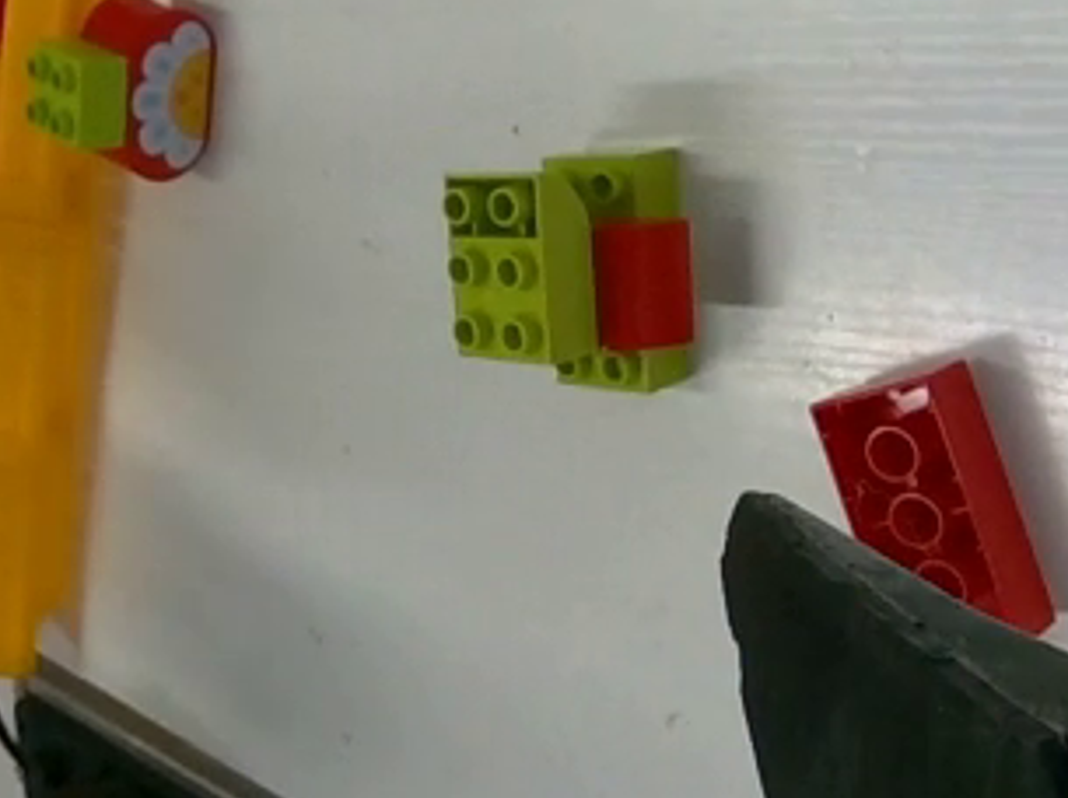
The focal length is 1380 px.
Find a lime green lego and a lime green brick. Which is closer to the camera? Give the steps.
Lime green lego: pixel (75, 78), depth ≈ 46.6 cm
Lime green brick: pixel (625, 183), depth ≈ 35.4 cm
Comparison: 35.4 < 46.6
Answer: lime green brick
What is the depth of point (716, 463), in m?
0.376
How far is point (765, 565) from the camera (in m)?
0.133
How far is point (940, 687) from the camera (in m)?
0.091
